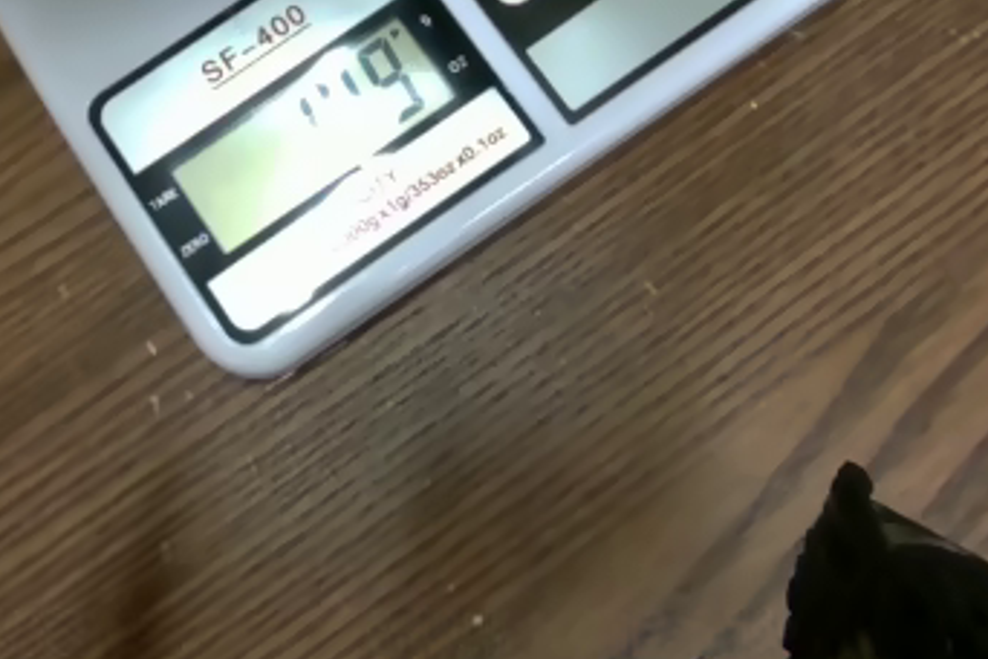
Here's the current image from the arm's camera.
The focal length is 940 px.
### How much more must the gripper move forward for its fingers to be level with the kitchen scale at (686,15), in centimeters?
10.3 centimeters.

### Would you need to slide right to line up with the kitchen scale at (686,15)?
Yep

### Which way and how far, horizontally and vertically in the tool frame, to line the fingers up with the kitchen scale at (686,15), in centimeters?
The gripper should go 6.0 centimeters to the right and 2.7 centimeters up.

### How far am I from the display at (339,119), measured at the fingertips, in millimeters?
Around 95 millimeters, I'd say.

